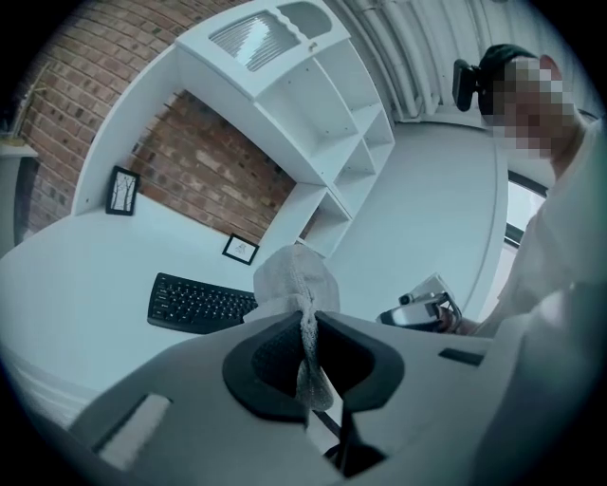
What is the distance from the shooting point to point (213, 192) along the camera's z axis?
0.582 metres

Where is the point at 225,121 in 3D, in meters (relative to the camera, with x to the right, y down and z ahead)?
(-0.356, -0.536, 0.472)

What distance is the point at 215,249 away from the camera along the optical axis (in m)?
0.608

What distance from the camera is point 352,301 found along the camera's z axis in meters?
0.692

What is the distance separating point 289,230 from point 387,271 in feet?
1.738

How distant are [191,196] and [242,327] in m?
0.699

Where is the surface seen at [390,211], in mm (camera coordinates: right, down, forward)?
(518, -190, 798)

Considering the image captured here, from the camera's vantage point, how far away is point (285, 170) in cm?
67.7

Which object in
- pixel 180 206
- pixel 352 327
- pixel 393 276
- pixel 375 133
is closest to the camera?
pixel 352 327

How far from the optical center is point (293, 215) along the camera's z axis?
65.1cm

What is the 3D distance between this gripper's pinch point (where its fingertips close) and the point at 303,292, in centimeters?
1.8

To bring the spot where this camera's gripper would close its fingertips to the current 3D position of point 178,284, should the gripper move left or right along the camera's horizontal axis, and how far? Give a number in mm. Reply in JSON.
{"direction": "left", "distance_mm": 301}

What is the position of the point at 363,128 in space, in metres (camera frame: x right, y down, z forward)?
(0.286, -0.563, 0.574)

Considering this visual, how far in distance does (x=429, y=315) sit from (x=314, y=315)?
0.162 meters

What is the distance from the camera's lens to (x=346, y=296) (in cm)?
71.9

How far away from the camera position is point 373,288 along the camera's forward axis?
0.672 m

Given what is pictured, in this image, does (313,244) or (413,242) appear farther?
(313,244)

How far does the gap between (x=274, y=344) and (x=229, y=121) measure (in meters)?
0.715

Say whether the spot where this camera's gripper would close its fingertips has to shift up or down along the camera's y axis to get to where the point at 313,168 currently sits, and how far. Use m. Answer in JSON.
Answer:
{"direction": "up", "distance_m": 0.332}

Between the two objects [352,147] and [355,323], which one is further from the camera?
[352,147]

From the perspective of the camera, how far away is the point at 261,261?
0.676 m

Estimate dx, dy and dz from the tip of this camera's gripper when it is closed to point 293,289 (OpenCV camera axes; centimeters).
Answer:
(-1.9, -1.1, 1.5)

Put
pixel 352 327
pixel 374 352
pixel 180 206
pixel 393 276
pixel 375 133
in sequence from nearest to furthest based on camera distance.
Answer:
pixel 374 352, pixel 352 327, pixel 180 206, pixel 393 276, pixel 375 133

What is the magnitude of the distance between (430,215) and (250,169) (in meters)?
1.000

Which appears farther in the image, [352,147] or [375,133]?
[375,133]

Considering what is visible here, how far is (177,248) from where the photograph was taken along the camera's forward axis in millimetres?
406

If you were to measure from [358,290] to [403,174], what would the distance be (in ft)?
2.862
